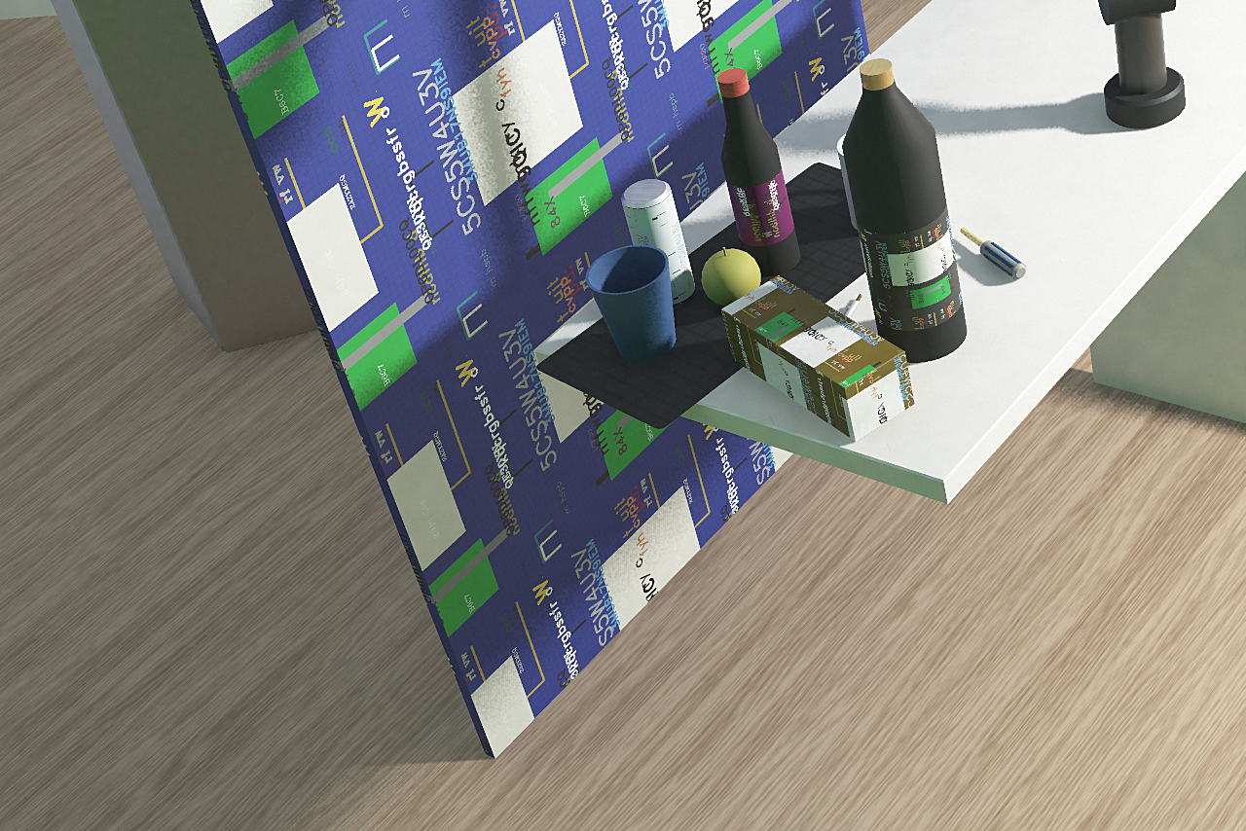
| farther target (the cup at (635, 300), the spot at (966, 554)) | The spot at (966, 554). |
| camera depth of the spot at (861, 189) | 1.97 m. |
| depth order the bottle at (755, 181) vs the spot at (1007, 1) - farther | The spot at (1007, 1). |
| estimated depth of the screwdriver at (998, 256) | 2.16 m. |
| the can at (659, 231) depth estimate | 2.19 m. |
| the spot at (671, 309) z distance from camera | 2.17 m. |
